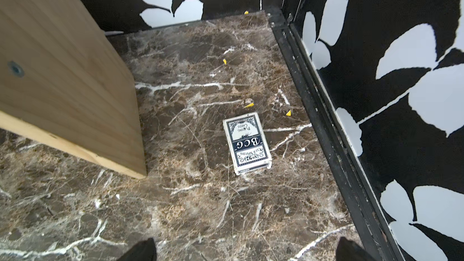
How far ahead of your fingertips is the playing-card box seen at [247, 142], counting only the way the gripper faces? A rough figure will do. 0.23 meters more.
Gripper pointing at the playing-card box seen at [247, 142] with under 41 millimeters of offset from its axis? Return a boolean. False
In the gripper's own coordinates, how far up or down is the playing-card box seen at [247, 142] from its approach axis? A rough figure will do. Move the gripper 0.06 meters down.
